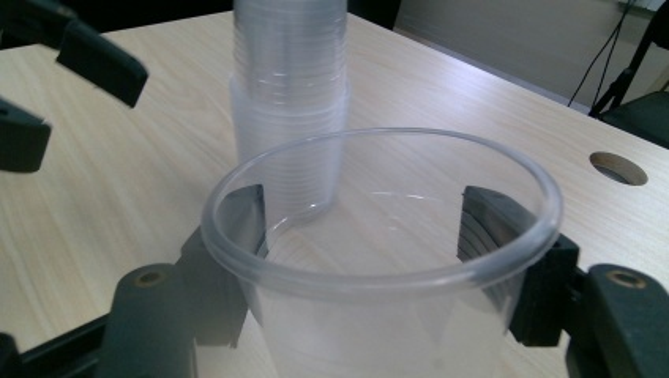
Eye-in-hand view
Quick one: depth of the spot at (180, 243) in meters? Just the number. 0.223
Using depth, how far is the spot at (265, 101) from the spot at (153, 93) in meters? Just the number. 0.237
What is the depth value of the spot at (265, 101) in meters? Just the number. 0.176
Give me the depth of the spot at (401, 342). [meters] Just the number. 0.064
